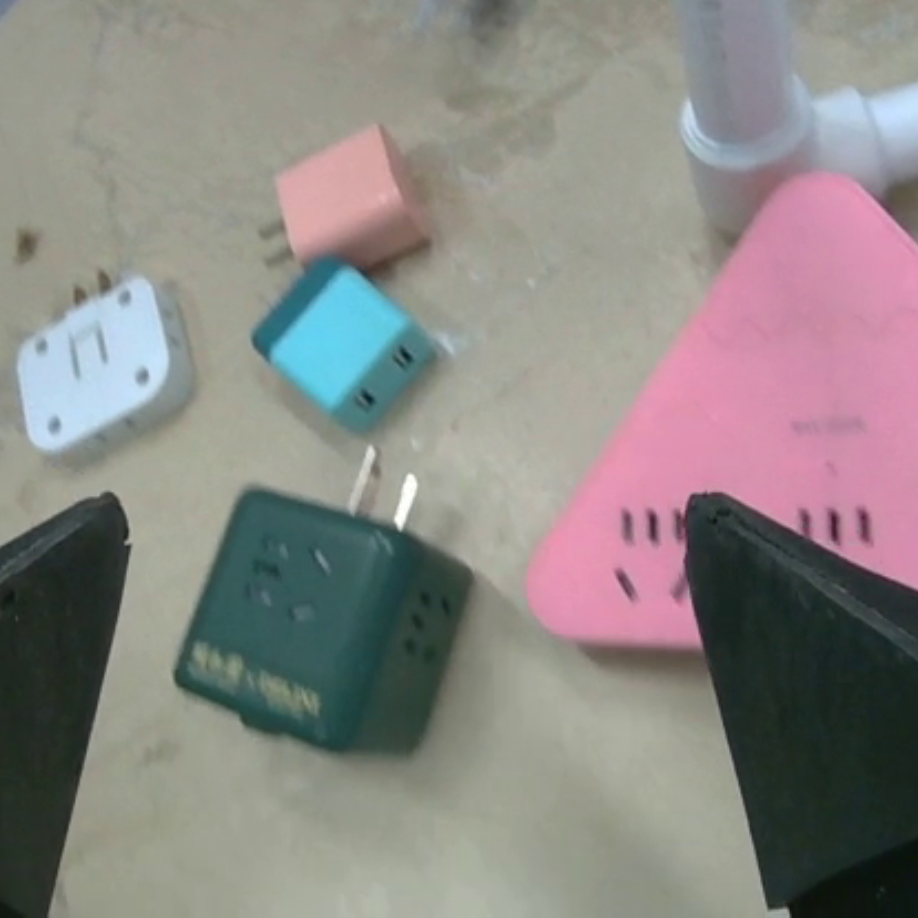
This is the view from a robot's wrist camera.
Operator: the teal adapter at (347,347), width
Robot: 2.0 inches
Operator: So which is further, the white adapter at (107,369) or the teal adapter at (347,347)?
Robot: the white adapter
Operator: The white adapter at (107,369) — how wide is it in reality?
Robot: 2.8 inches
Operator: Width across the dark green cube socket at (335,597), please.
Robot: 2.8 inches
